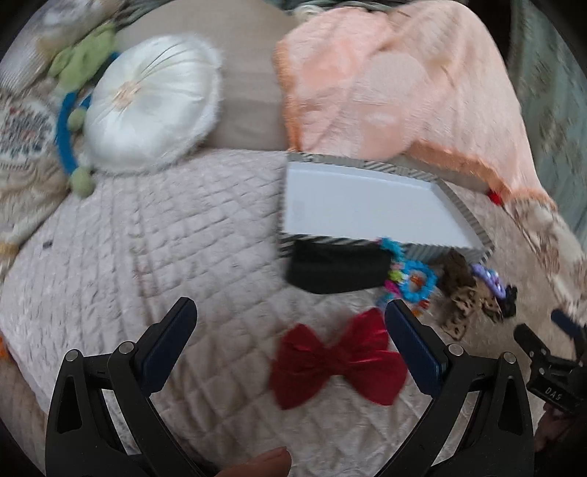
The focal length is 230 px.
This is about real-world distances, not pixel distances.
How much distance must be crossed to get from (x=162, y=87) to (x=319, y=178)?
325 mm

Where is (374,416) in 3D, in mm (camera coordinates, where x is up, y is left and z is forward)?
(-123, -59, 116)

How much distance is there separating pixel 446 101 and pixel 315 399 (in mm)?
554

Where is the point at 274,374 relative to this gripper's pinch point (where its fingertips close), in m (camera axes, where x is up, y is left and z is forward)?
(-0.054, 0.010, 0.004)

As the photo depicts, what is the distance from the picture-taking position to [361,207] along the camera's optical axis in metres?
0.296

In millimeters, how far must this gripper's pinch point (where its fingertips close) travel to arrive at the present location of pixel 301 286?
65

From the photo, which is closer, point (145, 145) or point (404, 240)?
point (404, 240)

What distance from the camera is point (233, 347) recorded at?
5.83 inches

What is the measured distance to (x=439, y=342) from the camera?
0.219 ft

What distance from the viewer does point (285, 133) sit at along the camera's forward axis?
462mm

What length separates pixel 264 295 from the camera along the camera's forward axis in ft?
0.610

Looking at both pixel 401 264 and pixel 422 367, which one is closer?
pixel 422 367

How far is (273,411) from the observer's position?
4.63 inches

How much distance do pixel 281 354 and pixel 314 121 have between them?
16.64 inches

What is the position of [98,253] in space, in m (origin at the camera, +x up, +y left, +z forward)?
(-0.013, 0.212, 0.184)

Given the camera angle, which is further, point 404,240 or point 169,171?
point 169,171

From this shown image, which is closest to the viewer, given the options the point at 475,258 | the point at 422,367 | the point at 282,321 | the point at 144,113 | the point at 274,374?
the point at 422,367

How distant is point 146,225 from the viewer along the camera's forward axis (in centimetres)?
22.8

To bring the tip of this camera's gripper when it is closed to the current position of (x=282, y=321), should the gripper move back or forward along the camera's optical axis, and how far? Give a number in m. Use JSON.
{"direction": "forward", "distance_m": 0.039}

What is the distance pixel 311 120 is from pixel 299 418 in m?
0.468

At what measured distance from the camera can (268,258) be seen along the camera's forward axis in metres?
0.217

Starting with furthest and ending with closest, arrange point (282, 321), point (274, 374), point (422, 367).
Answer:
point (282, 321) → point (274, 374) → point (422, 367)

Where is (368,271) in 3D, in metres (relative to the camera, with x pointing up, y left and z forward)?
(-0.026, -0.067, 0.186)

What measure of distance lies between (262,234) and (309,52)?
0.397 m

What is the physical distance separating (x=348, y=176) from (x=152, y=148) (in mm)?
352

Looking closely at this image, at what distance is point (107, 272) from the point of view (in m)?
0.171

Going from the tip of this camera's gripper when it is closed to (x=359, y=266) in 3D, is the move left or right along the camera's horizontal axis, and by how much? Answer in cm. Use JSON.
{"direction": "right", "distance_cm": 5.7}
